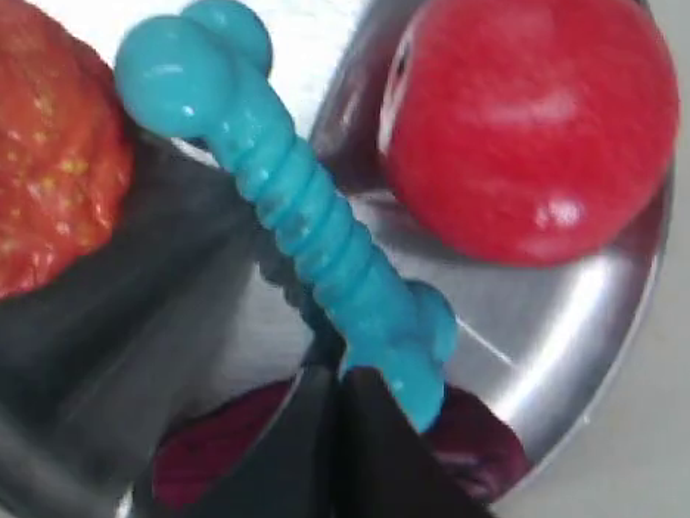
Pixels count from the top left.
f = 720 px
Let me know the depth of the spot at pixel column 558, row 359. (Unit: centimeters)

26.6 cm.

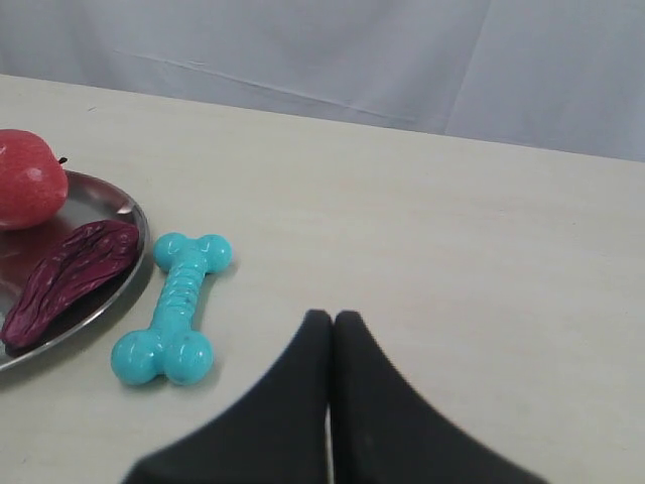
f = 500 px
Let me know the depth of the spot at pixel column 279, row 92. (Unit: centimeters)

103.9 cm.

